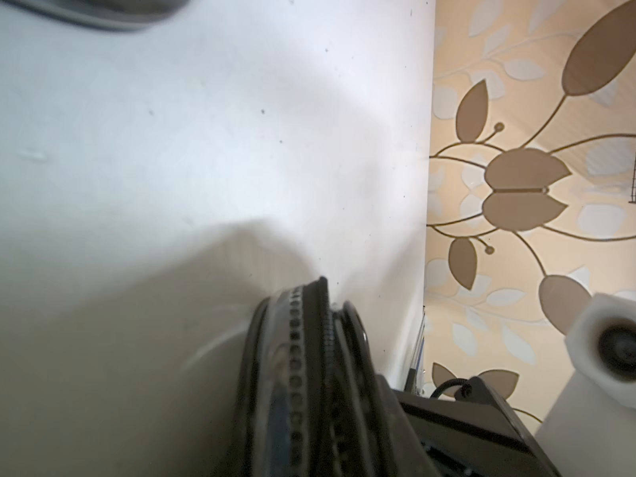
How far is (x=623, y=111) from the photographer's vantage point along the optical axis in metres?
0.426

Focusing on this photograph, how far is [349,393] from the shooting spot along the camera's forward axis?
71mm

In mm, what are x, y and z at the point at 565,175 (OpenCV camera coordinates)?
(454, -109, 473)

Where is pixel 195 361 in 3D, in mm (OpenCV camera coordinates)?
(-30, 28, 66)

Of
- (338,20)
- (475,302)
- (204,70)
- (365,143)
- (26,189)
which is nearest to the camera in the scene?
(26,189)

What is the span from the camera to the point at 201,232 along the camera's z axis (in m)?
0.063

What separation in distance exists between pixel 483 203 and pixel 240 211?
59.3cm

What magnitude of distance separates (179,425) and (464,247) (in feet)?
2.019

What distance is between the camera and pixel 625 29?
1.352ft

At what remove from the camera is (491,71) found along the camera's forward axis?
19.75 inches

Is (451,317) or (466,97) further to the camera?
(451,317)

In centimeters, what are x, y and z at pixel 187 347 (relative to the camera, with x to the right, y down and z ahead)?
(-3.0, 2.4, 6.4)

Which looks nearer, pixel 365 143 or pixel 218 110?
pixel 218 110

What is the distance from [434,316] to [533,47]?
0.531 m

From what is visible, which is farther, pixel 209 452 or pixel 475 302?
pixel 475 302

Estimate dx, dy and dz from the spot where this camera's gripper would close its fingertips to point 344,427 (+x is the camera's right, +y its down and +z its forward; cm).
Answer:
(0.4, -0.5, -2.7)

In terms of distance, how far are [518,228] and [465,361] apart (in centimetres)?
30.2

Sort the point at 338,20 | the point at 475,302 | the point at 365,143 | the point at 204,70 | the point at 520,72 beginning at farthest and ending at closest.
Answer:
the point at 475,302, the point at 520,72, the point at 365,143, the point at 338,20, the point at 204,70

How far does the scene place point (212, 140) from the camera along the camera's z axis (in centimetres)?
6.4

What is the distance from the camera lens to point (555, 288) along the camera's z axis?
1.651 ft

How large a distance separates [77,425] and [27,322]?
0.063 feet

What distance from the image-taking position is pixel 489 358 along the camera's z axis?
0.577 m

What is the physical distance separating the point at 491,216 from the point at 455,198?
7.7 centimetres

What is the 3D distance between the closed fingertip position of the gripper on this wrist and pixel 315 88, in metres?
0.107

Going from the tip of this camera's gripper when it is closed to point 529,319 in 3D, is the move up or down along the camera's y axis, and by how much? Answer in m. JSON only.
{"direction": "down", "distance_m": 0.106}

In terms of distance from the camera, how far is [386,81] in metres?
0.203

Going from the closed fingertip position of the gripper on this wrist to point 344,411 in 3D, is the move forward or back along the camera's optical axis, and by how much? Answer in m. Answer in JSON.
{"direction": "back", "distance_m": 0.026}
